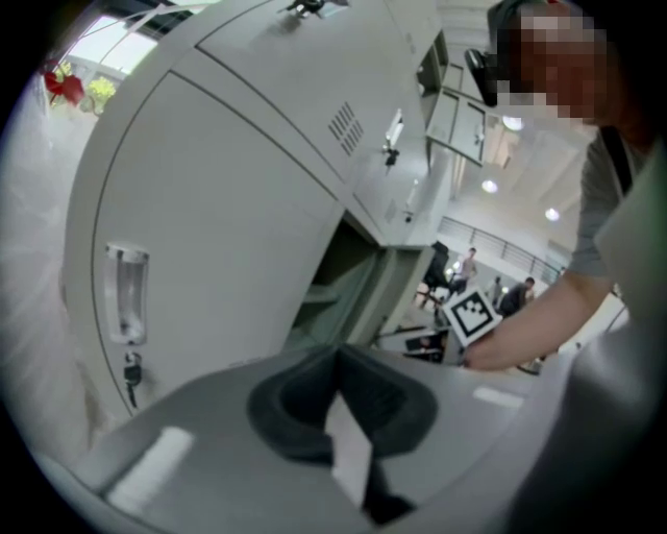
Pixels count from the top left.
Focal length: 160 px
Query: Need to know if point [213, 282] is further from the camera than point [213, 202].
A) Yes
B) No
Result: A
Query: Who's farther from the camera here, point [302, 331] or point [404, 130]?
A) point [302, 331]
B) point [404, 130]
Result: A
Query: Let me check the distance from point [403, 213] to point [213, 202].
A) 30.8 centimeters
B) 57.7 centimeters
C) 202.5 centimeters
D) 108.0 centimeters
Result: B
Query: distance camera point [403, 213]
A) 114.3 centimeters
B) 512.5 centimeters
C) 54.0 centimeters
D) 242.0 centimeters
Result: C
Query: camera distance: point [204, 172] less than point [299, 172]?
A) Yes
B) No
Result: A
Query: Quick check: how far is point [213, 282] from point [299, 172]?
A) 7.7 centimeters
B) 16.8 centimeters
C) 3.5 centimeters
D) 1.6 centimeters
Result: B
